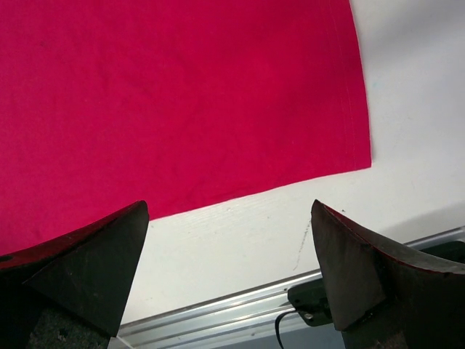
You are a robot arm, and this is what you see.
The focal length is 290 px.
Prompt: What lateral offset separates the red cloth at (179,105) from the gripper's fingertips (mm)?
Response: left: 49 millimetres

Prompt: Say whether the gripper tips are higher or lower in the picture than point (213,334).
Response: higher

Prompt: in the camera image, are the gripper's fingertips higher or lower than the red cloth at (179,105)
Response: lower

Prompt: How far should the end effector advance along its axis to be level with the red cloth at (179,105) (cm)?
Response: roughly 13.0 centimetres

